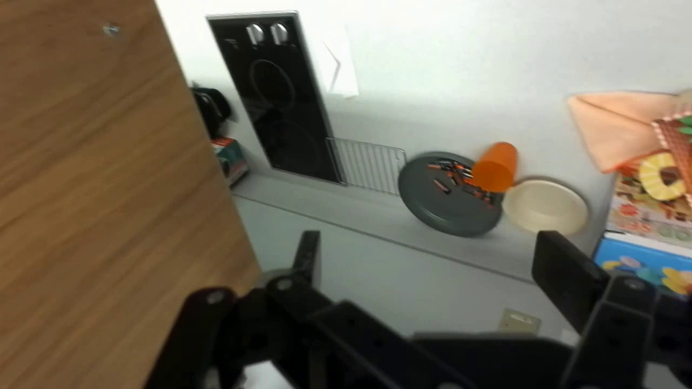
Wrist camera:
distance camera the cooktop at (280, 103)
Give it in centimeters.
107.1 cm
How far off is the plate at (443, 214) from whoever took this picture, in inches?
39.0 in
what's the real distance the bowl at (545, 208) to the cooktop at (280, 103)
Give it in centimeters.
70.0 cm
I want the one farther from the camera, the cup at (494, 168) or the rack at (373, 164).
The rack
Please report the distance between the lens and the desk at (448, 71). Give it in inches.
29.4 in
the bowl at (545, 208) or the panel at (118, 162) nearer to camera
The panel
